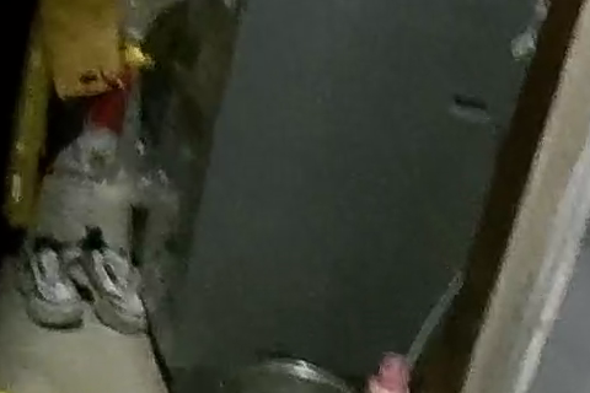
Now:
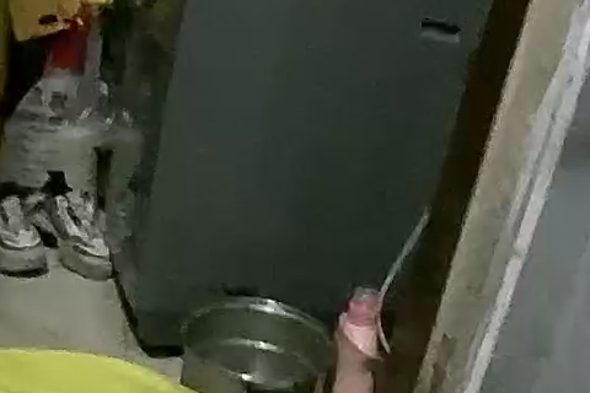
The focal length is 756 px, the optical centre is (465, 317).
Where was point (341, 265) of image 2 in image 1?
[372, 332]
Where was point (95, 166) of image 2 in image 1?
[131, 224]
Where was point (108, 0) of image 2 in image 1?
[148, 62]
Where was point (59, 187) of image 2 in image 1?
[96, 243]
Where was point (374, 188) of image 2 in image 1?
[404, 258]
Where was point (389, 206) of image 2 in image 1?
[418, 276]
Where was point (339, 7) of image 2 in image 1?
[375, 84]
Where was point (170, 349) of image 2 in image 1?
out of view
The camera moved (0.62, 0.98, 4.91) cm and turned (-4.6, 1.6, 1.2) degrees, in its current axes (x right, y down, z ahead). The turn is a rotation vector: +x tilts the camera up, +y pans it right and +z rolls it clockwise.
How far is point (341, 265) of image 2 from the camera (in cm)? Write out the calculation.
Same point in image 1: (372, 332)
Lens distortion: small
With the camera's turn undone = (372, 332) rotated by (4.6, -1.6, -1.2) degrees = (350, 273)
Shift in x = 350 - 341 = 9 px, too small to triangulate
Depth by eye ≈ 119.9 cm
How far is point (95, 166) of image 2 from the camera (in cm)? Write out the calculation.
Same point in image 1: (131, 224)
Lens distortion: too large to triangulate
Depth by eye ≈ 139.6 cm
